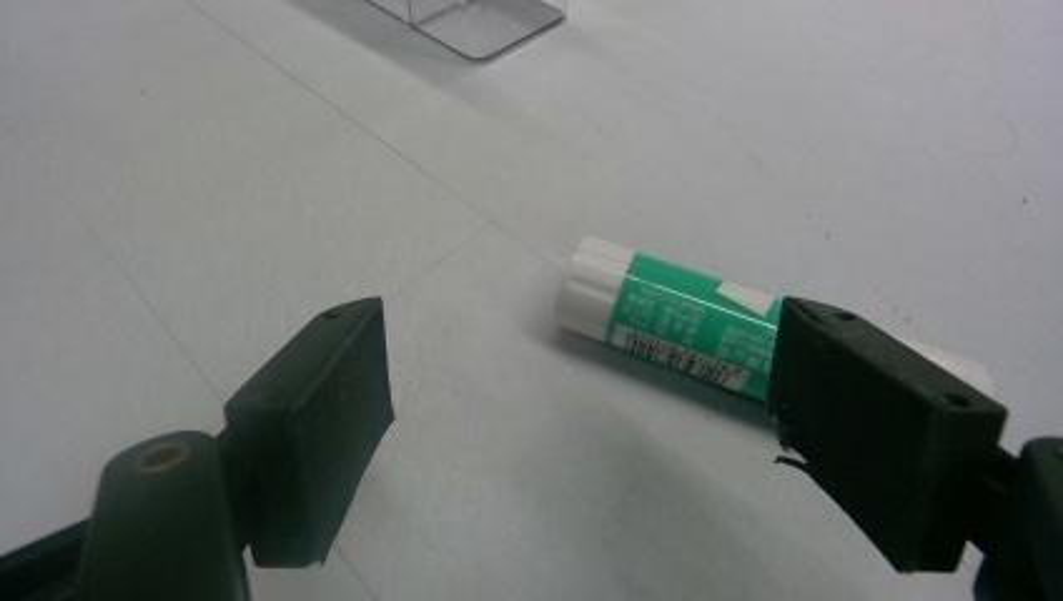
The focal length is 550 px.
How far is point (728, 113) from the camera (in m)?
0.211
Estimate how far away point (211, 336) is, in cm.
15.1
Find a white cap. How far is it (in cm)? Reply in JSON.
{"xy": [595, 269], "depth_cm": 13.8}
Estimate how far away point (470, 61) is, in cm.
22.8
